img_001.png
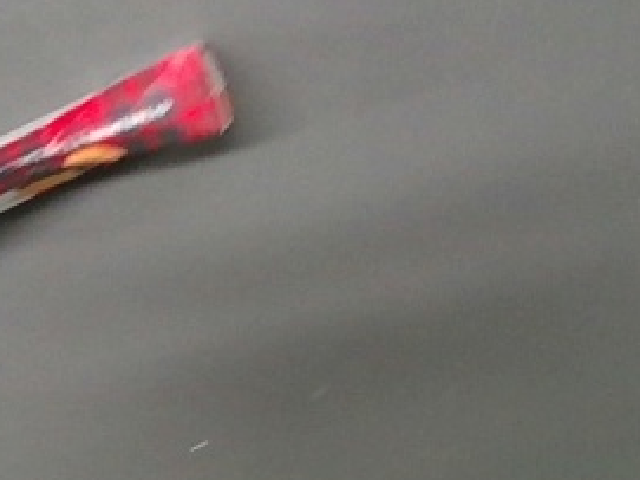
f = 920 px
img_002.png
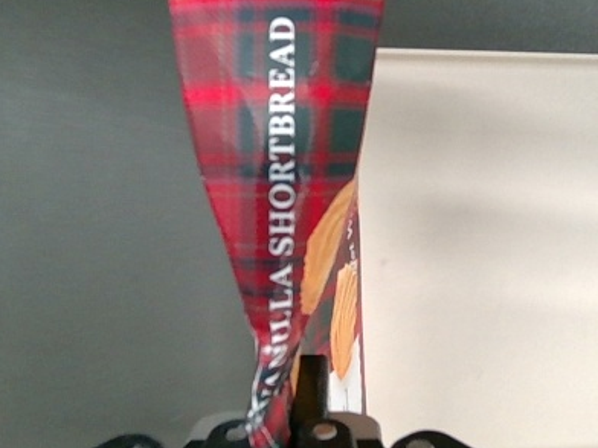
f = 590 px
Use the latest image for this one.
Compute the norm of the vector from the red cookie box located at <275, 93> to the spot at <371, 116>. 26.4cm
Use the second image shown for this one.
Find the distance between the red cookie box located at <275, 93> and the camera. 9.7cm
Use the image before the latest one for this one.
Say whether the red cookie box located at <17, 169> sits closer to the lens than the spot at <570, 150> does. Yes
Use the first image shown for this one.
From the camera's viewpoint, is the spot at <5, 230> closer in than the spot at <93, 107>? No
